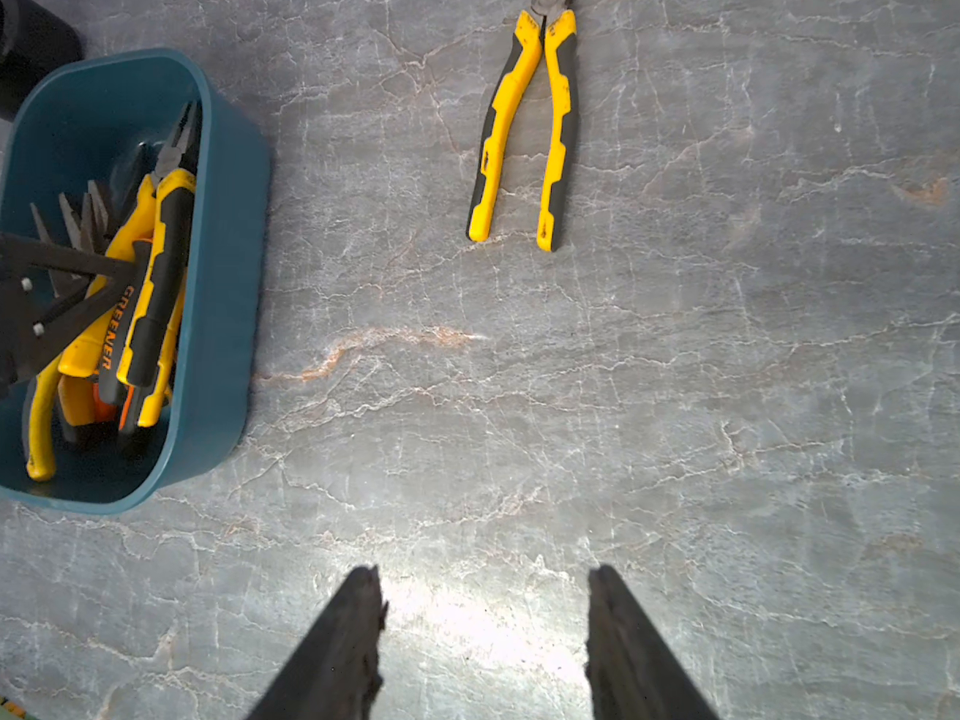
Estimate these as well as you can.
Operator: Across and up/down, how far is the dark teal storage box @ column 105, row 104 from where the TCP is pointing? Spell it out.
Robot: left two hundred forty-nine millimetres and up sixty-one millimetres
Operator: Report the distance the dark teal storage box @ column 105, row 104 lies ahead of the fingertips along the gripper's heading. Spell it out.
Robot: two hundred eighty-five millimetres
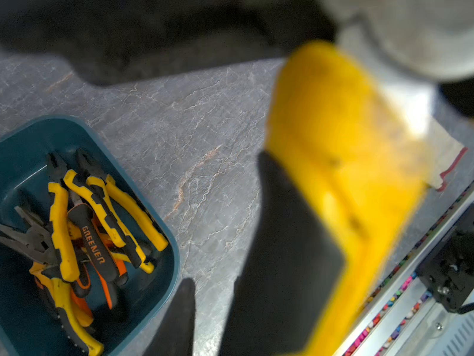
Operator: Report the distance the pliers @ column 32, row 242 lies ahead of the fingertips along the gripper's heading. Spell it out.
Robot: one hundred two millimetres
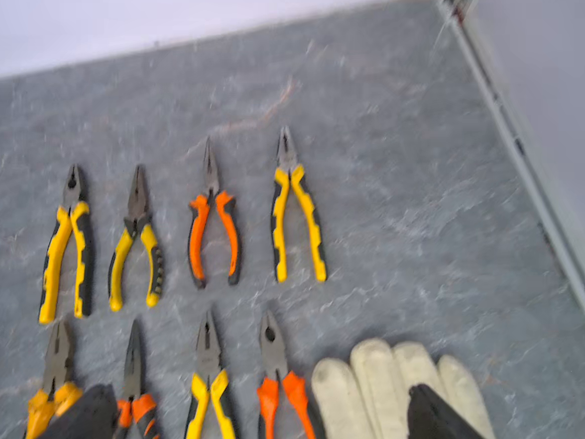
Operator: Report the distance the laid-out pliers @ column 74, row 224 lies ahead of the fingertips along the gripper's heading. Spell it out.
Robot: two hundred seventy-five millimetres
